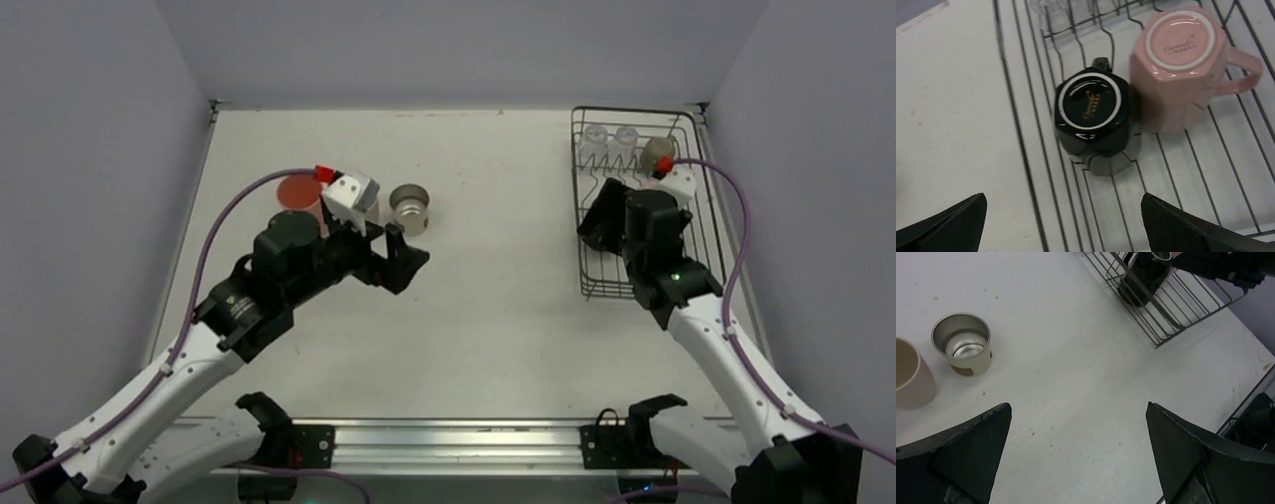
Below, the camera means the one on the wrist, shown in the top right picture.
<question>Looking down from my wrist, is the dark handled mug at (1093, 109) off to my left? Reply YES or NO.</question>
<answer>NO</answer>
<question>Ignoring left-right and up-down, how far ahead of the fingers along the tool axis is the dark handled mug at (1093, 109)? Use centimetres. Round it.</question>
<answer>About 8 cm.</answer>
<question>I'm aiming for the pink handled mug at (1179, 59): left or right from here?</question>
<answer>Right, no doubt.</answer>
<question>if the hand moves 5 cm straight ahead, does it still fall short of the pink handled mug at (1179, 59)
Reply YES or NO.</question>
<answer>YES</answer>
